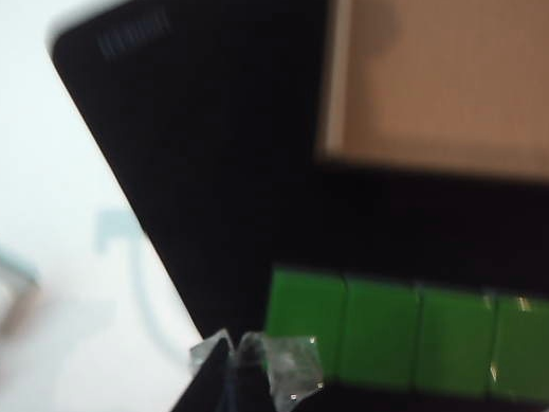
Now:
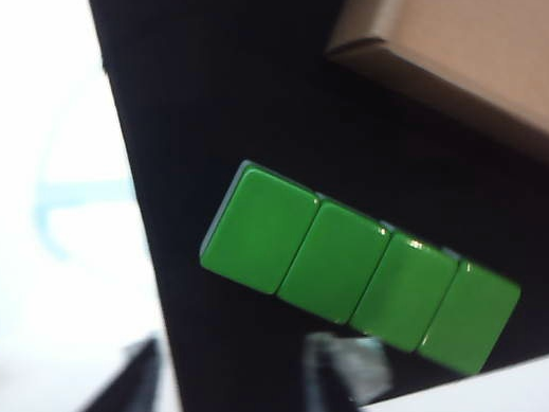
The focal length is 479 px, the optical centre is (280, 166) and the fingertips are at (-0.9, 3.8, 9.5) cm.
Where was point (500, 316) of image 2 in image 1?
out of view
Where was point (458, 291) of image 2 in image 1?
[507, 331]
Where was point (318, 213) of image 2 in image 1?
[349, 301]
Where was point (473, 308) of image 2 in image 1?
[527, 341]
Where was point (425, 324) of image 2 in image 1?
[485, 367]
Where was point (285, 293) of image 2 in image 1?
[346, 375]
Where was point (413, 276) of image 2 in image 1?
[456, 330]
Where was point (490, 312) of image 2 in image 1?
[546, 339]
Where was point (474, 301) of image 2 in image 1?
[525, 334]
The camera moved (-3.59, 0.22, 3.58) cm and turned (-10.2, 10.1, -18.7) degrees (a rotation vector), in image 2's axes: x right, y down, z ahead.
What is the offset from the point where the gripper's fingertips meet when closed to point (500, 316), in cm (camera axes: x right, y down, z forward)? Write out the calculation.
Match in image 1: out of view, so can't triangulate
Estimated depth: about 20.7 cm
Right of the camera = (x - centre x) * depth / focal length = (500 - 280) * 20.7 / 479 = 9.5 cm
Down from the camera = (y - centre y) * depth / focal length = (316 - 166) * 20.7 / 479 = 6.5 cm
From the fingertips = (right, down, depth) - fingertips = (9.5, 6.5, 20.7) - (-0.9, 3.8, 9.5) = (10.4, 2.7, 11.2) cm
Between the fingers? no
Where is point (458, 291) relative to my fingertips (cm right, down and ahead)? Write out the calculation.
Match in image 1: (507, 331)
Lens distortion: small
Corrected for the turn = (507, 331) rotated by (10.2, -10.1, 18.7) degrees = (359, 279)
Shift in x = 359 - 458 = -99 px
Pixels from centre = 359 - 280 = 79 px
Depth = (focal length * move right - pixels from centre * move ahead) / shift = (479 * (-3.59) - 79 * 3.58) / (-99) = (-1719.61 - 282.82) / (-99) = -2002.43 / (-99) = 20.2 cm
Right of the camera = (x - centre x) * depth / focal length = (458 - 280) * 20.2 / 479 = 7.5 cm
Down from the camera = (y - centre y) * depth / focal length = (291 - 166) * 20.2 / 479 = 5.3 cm
From the fingertips = (right, down, depth) - fingertips = (7.5, 5.3, 20.2) - (-0.9, 3.8, 9.5) = (8.4, 1.5, 10.7) cm
Between the fingers? no
